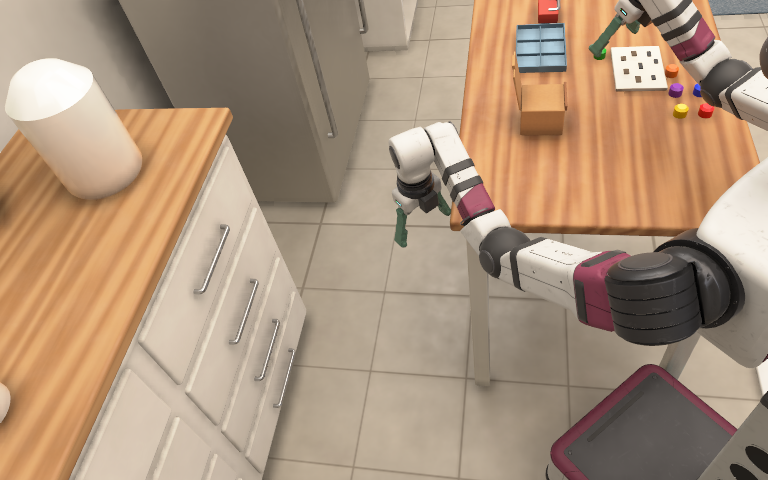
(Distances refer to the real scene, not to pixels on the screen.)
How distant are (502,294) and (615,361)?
1.333 feet

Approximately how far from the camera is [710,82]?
1.089m

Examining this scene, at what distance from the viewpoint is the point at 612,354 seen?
1833 mm

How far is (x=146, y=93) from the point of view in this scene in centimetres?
221.5

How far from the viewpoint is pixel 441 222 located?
2255 millimetres

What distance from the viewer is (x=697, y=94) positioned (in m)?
1.324

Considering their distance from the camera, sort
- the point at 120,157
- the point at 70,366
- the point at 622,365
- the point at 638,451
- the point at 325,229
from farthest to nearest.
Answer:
1. the point at 325,229
2. the point at 622,365
3. the point at 638,451
4. the point at 120,157
5. the point at 70,366

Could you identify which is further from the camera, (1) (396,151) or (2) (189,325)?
(2) (189,325)

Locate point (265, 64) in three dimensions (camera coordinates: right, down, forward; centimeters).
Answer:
(-37.3, -55.2, 190.1)

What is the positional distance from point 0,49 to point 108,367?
1062 millimetres

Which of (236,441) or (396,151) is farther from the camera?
(236,441)

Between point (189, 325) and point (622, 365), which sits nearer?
point (189, 325)

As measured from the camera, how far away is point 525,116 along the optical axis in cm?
128.8

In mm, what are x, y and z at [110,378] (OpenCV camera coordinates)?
(-460, 233, 1016)

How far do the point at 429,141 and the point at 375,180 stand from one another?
142.2cm

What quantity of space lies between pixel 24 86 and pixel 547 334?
153.3 centimetres

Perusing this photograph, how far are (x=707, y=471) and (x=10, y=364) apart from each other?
4.029 feet

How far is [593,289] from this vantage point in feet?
2.490

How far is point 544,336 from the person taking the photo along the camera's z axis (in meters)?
1.903

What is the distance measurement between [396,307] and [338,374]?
301mm

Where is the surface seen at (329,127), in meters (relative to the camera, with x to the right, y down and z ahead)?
(-0.203, -0.418, 2.247)

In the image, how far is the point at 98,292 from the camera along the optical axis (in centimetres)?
111.3

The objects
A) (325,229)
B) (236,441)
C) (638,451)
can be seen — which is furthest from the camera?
(325,229)
